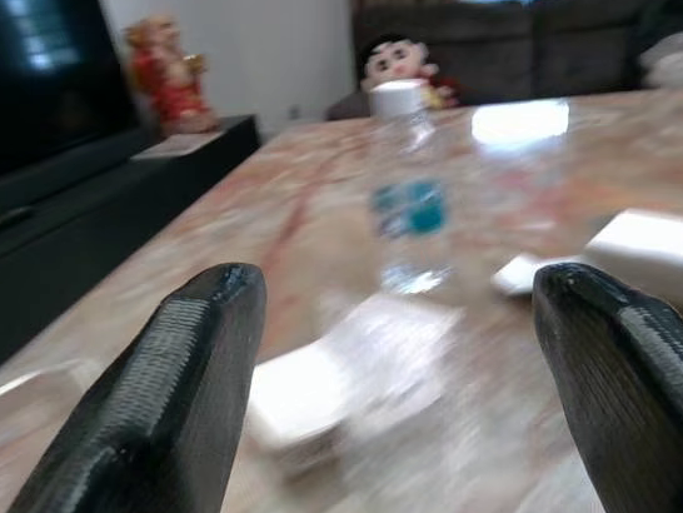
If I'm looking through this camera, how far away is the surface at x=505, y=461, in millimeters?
approx. 208 mm
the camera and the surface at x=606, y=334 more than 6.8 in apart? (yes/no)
no
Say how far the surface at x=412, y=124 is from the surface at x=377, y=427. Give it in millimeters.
approx. 176 mm
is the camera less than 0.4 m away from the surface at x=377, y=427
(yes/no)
yes
